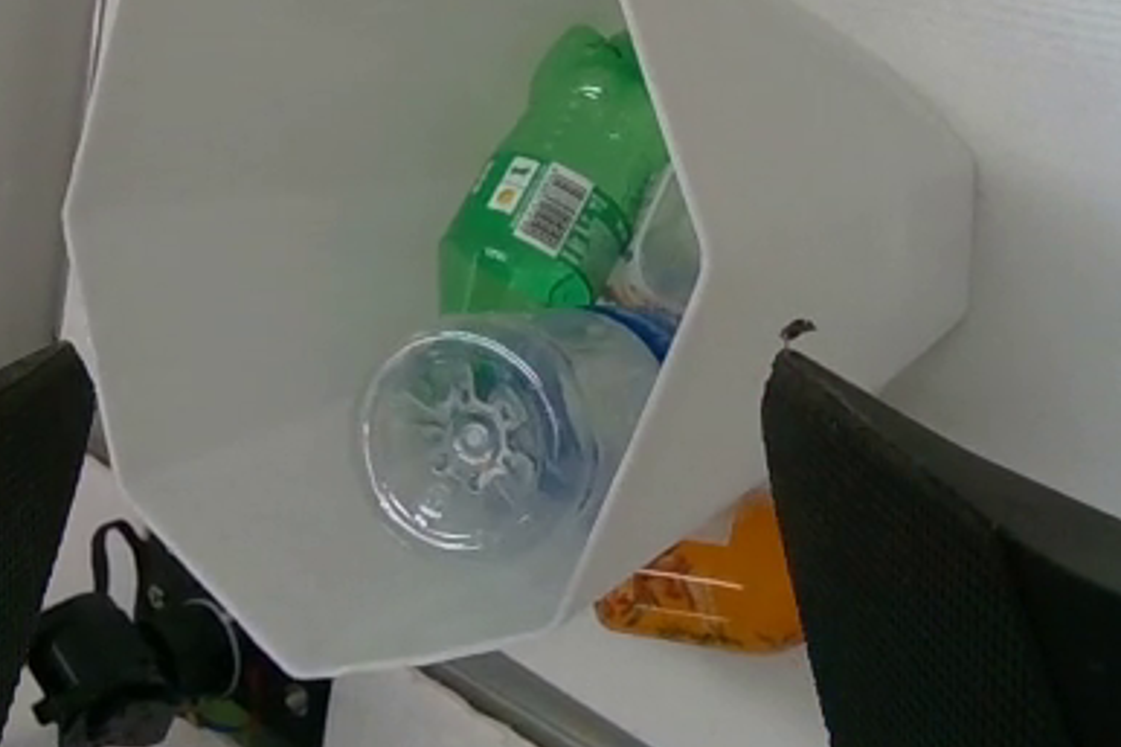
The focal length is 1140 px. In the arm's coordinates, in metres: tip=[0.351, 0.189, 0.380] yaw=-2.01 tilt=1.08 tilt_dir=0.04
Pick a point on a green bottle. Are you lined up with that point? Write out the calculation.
Green bottle: pixel (538, 233)
Going straight down, the gripper lands at: (1083, 295)
Offset right in the image: about -0.137 m
Offset up in the image: about 0.021 m
Image right, in the arm's axes = (cos(yaw), sin(yaw)) = (cos(-2.01), sin(-2.01)) = (-0.425, -0.905)
Image up, in the arm's axes = (-sin(yaw), cos(yaw)) = (0.905, -0.425)
Move = offset right * image right + offset up * image up = -0.137 * (-0.425, -0.905) + 0.021 * (0.905, -0.425) = (0.077, 0.115) m
Target = tip + move = (0.351, 0.189) + (0.077, 0.115) = (0.428, 0.304) m
Length of the move = sqrt(0.077^2 + 0.115^2) = 0.138 m
Lined up (within 0.02 m)? 0.138 >= 0.02, so no
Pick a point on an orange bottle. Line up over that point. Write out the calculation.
Orange bottle: pixel (718, 591)
Going straight down, the gripper lands at: (1083, 295)
Offset right in the image: about -0.121 m
Offset up in the image: about -0.122 m
Image right, in the arm's axes = (cos(yaw), sin(yaw)) = (cos(-2.01), sin(-2.01)) = (-0.425, -0.905)
Image up, in the arm's axes = (-sin(yaw), cos(yaw)) = (0.905, -0.425)
Move = offset right * image right + offset up * image up = -0.121 * (-0.425, -0.905) + (-0.122) * (0.905, -0.425) = (-0.059, 0.161) m
Target = tip + move = (0.351, 0.189) + (-0.059, 0.161) = (0.292, 0.350) m
Length of the move = sqrt((-0.059)^2 + 0.161^2) = 0.171 m
Already lined up (within 0.02 m)? 0.171 >= 0.02, so no
